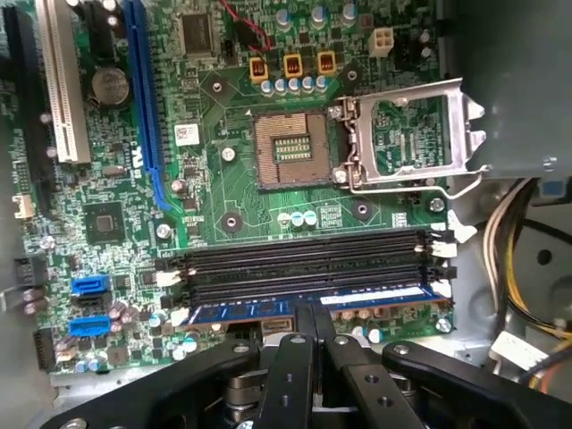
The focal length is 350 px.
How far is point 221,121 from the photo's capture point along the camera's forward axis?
195 mm

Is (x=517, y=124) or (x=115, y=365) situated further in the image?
(x=115, y=365)

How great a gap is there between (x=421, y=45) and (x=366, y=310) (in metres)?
0.15

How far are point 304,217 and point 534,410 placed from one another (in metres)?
0.14

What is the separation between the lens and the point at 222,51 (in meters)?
0.19

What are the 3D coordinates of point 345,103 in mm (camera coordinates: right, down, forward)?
(32, -63, 191)

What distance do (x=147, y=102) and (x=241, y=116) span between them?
0.163 ft

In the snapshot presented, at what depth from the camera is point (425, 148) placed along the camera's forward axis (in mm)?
199

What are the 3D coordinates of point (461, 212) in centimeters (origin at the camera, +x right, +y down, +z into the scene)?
(10.5, -0.4, 21.2)

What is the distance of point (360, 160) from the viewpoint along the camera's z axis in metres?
0.19

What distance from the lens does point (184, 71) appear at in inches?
7.56

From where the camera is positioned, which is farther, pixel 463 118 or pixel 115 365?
pixel 115 365

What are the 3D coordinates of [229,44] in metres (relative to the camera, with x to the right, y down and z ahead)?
(-0.030, -0.092, 0.185)

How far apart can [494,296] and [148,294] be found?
0.21 m

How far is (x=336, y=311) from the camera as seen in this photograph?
0.18 meters

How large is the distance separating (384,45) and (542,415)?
0.17m

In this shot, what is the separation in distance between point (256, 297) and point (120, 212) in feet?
0.30

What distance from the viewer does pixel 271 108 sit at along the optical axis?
19.5 cm

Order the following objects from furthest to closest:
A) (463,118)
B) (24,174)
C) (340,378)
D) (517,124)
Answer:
(24,174) → (463,118) → (517,124) → (340,378)

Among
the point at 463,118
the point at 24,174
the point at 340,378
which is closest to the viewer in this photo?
the point at 340,378

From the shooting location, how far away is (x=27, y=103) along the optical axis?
0.19 meters

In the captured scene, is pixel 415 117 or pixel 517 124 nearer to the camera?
pixel 517 124

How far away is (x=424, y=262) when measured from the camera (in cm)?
19.8
